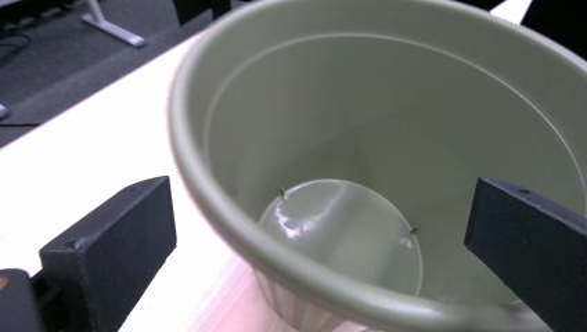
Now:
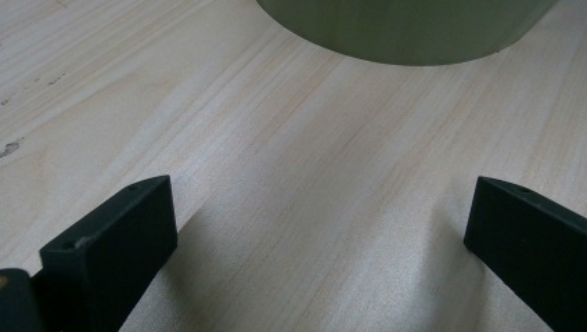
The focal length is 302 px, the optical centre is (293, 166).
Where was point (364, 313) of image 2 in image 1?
out of view
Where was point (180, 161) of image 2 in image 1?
out of view
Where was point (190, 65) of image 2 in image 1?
out of view
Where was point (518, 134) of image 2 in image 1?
out of view
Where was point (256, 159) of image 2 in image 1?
out of view
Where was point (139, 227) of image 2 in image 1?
on the gripper
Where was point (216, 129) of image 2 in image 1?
out of view
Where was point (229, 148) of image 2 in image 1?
out of view
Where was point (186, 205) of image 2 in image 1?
out of view
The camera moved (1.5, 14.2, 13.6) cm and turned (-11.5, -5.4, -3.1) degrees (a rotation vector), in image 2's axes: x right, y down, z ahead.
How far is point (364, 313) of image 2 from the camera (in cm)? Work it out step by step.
In image 1: out of view, so can't triangulate
Depth by eye ~ 8.8 cm
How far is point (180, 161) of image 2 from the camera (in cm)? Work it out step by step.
In image 1: out of view, so can't triangulate
Depth by eye ~ 11.0 cm
